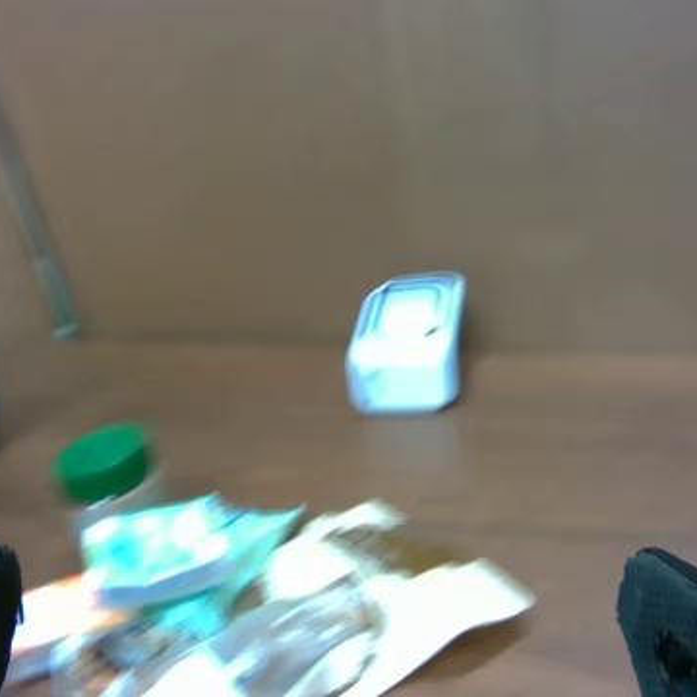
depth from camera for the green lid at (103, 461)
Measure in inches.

Approximately 16.5 inches.

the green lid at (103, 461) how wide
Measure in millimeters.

Approximately 60 millimeters.

